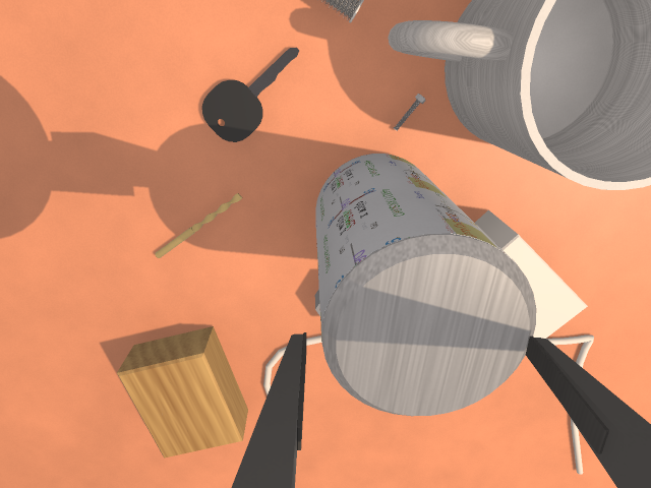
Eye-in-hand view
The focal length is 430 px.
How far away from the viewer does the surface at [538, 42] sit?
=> 206 mm
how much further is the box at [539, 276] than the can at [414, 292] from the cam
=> 95 mm
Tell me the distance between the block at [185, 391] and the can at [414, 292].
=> 181 mm
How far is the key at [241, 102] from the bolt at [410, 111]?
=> 84 mm
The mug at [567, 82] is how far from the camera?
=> 214 mm
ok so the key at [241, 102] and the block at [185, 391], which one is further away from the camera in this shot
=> the block
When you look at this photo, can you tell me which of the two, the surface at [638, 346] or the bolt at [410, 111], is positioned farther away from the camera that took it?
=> the surface at [638, 346]
